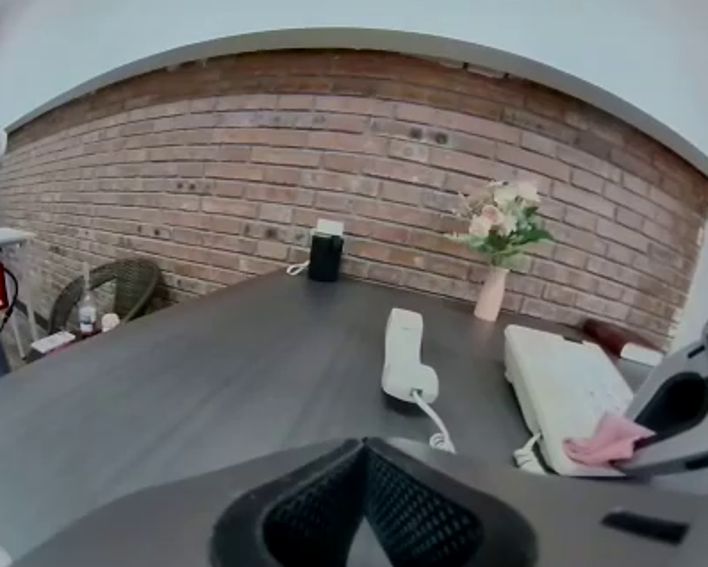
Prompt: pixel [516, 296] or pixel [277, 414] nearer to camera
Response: Pixel [277, 414]

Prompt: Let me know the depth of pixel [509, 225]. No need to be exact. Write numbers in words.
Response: Four hundred ninety-eight millimetres

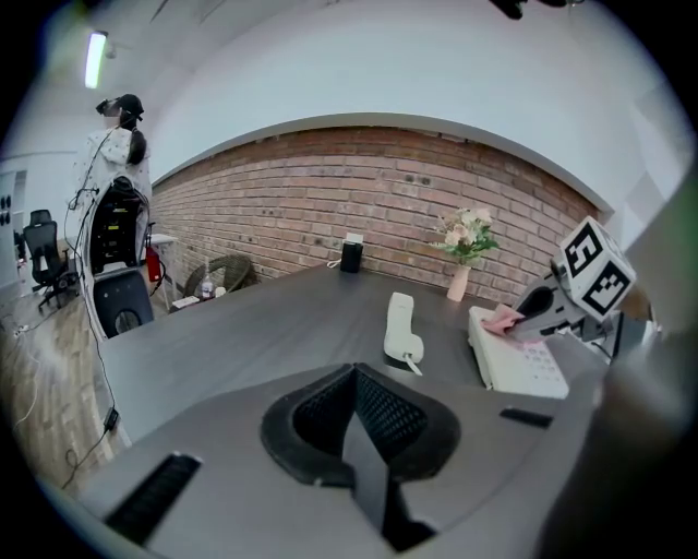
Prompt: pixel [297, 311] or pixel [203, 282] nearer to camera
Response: Pixel [297, 311]

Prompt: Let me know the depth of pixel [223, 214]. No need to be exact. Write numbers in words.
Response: Nine hundred ninety-three millimetres

